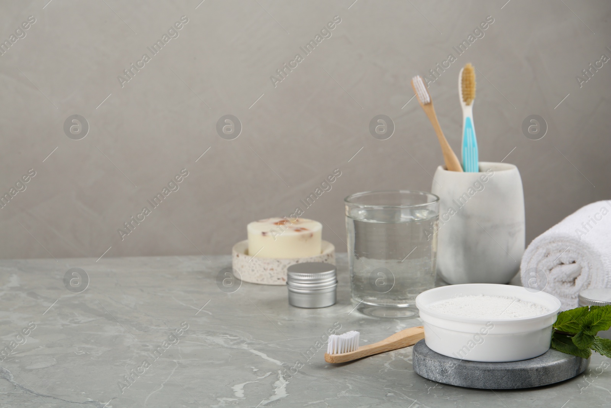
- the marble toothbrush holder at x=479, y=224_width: 74 mm
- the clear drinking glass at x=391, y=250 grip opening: 73 mm
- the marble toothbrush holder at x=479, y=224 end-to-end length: 105 mm
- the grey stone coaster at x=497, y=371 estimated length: 113 mm
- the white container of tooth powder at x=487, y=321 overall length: 90 mm
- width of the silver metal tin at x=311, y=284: 42 mm
